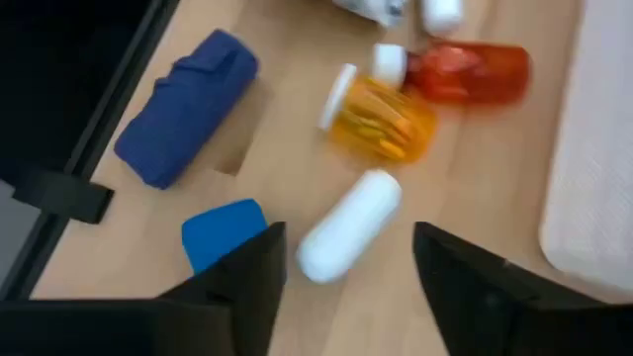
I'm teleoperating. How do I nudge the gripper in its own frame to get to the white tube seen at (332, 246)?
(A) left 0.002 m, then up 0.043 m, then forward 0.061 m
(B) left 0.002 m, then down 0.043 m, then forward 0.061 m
B
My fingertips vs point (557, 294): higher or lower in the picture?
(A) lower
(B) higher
B
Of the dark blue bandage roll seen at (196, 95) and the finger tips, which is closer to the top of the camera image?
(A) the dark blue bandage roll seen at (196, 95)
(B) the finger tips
A
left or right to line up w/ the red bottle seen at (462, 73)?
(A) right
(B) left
A
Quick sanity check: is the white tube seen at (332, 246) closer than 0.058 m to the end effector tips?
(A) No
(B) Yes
A
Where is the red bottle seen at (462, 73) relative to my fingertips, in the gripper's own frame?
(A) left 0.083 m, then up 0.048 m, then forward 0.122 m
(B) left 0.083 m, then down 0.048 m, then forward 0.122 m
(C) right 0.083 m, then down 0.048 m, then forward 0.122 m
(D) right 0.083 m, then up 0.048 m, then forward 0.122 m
D
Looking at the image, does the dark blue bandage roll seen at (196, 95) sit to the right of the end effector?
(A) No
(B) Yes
A
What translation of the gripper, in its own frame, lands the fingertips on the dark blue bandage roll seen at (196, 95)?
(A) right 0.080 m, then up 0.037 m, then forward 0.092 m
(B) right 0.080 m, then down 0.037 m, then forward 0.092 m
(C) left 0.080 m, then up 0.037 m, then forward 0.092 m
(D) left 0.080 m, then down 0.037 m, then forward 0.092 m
C
